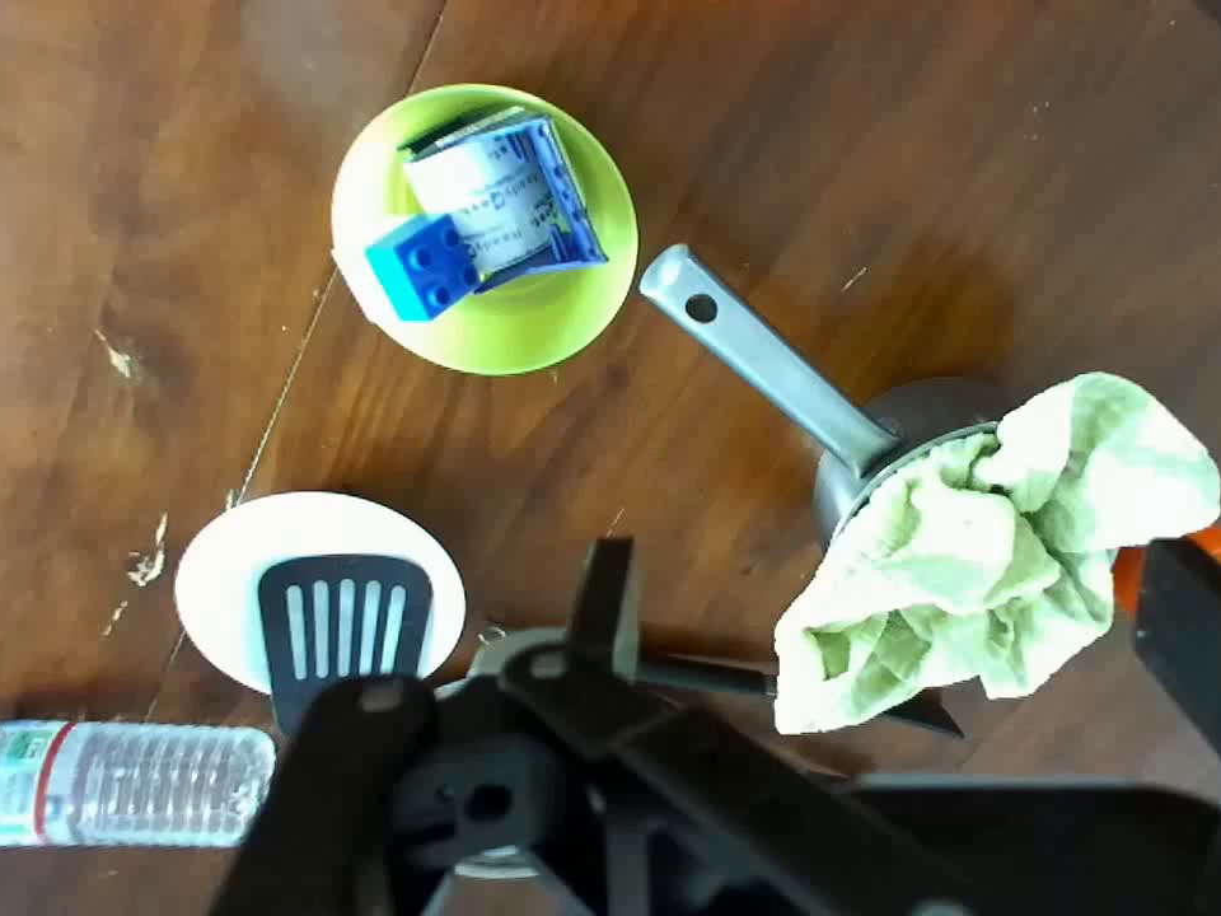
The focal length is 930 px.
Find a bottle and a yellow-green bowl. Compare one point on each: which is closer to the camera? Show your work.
Bottle: pixel (137, 784), depth ≈ 49.2 cm
Yellow-green bowl: pixel (531, 333), depth ≈ 40.9 cm
Compare the depths: 40.9 < 49.2
Closer: yellow-green bowl
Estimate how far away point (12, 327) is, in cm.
41.2
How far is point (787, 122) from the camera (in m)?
0.419
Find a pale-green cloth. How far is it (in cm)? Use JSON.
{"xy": [963, 561], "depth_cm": 40.9}
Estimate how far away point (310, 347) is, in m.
0.438
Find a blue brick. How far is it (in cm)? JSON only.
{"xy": [422, 269], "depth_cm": 35.8}
